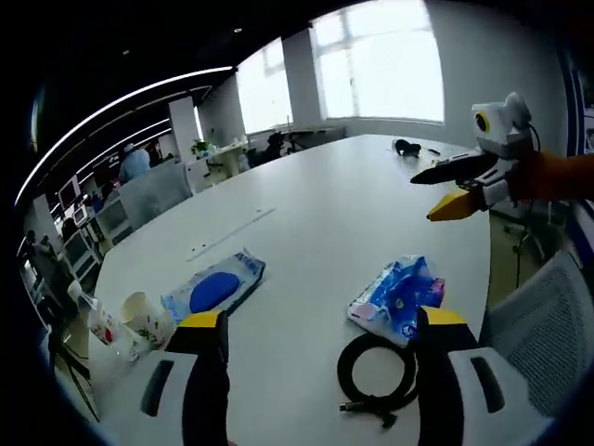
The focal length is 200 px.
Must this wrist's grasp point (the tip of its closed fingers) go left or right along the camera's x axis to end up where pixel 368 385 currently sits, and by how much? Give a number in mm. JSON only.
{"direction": "right", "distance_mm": 64}

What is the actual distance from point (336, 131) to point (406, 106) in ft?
3.177

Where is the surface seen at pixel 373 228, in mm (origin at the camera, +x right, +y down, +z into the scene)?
(130, -2, 430)

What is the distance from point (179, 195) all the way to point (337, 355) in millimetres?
1261

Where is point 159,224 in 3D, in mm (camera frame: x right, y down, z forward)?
(-695, -21, 670)

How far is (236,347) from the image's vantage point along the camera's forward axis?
8.97 inches

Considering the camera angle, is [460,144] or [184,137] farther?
[184,137]

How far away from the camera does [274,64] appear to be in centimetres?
256.1

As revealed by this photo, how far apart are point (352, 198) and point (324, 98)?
2572 mm

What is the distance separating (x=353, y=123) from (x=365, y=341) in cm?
262.8

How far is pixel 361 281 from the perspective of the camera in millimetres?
310

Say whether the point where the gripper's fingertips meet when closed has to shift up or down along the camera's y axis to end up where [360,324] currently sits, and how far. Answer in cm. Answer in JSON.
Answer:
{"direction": "down", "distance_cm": 7.2}

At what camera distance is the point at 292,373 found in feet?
0.638

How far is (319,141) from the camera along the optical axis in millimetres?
2398

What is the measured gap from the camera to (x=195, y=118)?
4.058 meters

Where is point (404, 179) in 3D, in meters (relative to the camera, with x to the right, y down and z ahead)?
(0.322, -0.179, 0.649)

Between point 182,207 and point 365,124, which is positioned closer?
point 182,207

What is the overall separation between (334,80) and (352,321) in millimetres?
2894

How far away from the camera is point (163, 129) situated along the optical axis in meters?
4.004

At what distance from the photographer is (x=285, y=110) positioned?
299.5 cm

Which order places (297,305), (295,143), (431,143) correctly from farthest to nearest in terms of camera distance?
1. (295,143)
2. (431,143)
3. (297,305)

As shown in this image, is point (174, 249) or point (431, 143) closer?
point (174, 249)

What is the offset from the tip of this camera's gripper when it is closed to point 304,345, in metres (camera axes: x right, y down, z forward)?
(-0.012, 0.103, 0.104)

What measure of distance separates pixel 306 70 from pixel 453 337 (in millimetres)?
3239

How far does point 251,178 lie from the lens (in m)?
0.918

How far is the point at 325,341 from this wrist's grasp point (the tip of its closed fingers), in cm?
14.4

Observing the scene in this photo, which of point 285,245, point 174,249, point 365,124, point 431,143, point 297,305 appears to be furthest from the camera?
point 365,124
